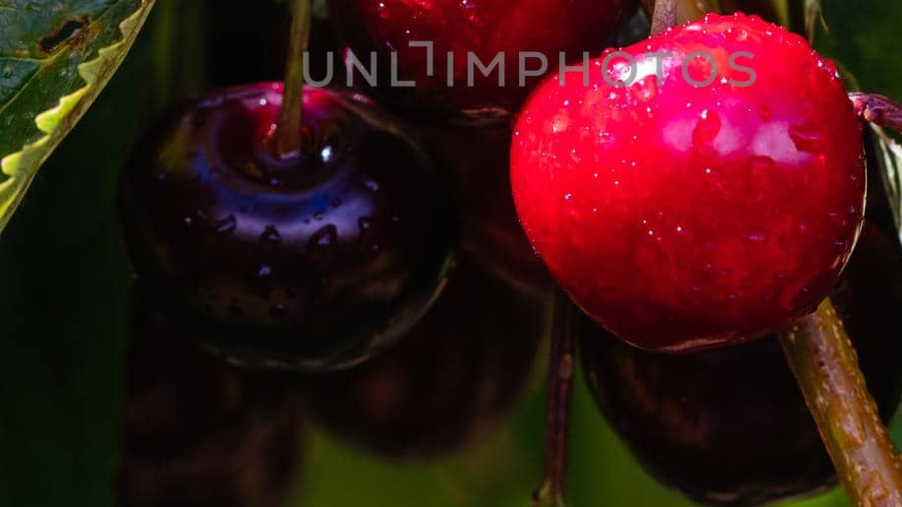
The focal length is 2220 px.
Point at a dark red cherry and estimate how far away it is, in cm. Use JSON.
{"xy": [693, 182], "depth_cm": 14.5}
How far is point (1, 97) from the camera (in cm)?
15.6
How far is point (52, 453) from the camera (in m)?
0.211
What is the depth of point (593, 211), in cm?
14.7
